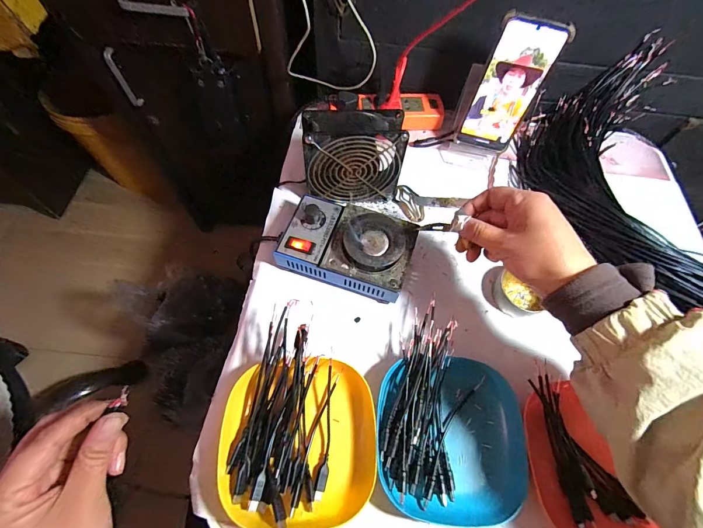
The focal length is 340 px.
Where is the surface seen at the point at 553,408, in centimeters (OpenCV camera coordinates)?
(20.1, 14.4, 33.6)

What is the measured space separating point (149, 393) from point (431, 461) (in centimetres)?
77.1

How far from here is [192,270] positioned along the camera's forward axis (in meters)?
0.794

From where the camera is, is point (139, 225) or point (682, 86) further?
point (139, 225)

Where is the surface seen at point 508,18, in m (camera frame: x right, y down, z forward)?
(0.176, -0.275, 0.378)

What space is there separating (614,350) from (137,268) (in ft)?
3.717

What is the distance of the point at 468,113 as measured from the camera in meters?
0.469

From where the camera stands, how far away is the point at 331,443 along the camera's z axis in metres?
0.329

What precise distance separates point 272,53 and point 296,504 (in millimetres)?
585

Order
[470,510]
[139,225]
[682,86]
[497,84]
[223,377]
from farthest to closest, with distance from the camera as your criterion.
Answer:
1. [139,225]
2. [682,86]
3. [497,84]
4. [223,377]
5. [470,510]

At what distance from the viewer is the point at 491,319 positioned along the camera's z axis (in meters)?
0.404

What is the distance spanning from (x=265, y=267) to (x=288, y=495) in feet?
0.781

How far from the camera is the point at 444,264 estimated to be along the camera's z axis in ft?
1.423

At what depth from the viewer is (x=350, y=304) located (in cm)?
40.2

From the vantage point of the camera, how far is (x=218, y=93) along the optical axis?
0.545m

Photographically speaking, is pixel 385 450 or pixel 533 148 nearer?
pixel 385 450

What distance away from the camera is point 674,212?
0.489 m

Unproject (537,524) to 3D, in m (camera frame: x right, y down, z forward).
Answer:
(0.170, 0.237, 0.308)

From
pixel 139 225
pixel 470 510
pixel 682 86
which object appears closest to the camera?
pixel 470 510

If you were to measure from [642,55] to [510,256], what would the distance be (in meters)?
0.411

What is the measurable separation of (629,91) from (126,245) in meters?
1.235

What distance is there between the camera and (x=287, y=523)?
283 mm

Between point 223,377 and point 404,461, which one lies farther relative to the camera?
point 223,377
